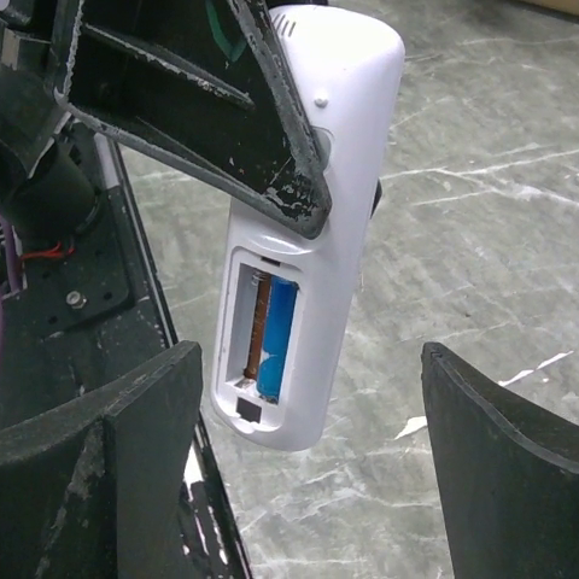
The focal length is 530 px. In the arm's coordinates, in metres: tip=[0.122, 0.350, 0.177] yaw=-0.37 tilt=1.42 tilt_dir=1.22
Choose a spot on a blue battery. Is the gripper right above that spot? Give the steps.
Blue battery: pixel (282, 290)
Spot straight below the gripper: (323, 385)
Error right in the image ≈ -0.008 m
Error up in the image ≈ 0.021 m
Image right, in the arm's axes = (cos(yaw), sin(yaw)) = (cos(-0.37), sin(-0.37)) = (0.932, -0.362)
Image up, in the arm's axes = (-sin(yaw), cos(yaw)) = (0.362, 0.932)
Move = error right × image right + error up × image up = -0.008 × (0.932, -0.362) + 0.021 × (0.362, 0.932) = (0.000, 0.022) m
New position = tip + move = (0.122, 0.350) + (0.000, 0.022) = (0.122, 0.372) m
Length of the move = √(0.000² + 0.022²) = 0.022 m
Lined up (within 0.02 m)? 0.022 ≥ 0.02, so no
